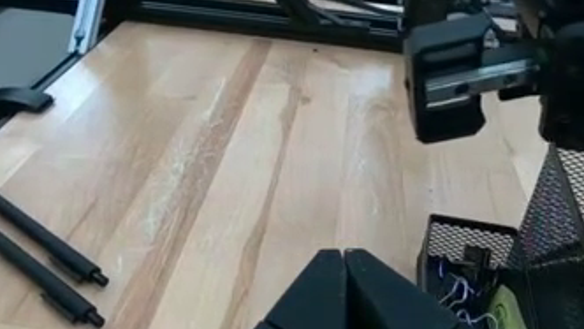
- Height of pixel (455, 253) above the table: 0.6 in
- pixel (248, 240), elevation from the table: 0.0 in
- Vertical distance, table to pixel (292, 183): 0.0 in
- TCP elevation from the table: 6.5 in
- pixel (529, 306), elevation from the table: 1.1 in
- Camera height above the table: 9.5 in
